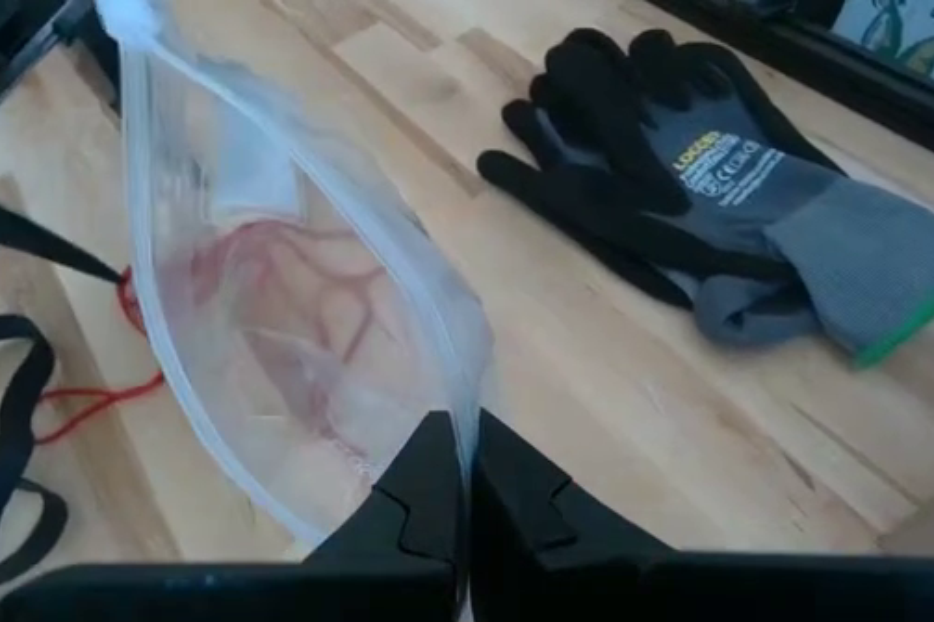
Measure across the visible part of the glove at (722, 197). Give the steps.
Real span ≈ 21.1 cm
Edges: (545, 71), (909, 331)
Span in the image = sqrt((909 - 545)^2 + (331 - 71)^2) = 447 px
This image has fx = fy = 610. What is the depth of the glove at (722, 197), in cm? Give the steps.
Depth = focal length * real span / span in the image = 610 * 21.1 / 447 = 28.8 cm
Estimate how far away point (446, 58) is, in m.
0.391
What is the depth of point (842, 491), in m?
0.225
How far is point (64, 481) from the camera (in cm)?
26.7
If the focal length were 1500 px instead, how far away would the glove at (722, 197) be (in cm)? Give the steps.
Depth = focal length * real span / span in the image = 1500 * 21.1 / 447 = 70.8 cm
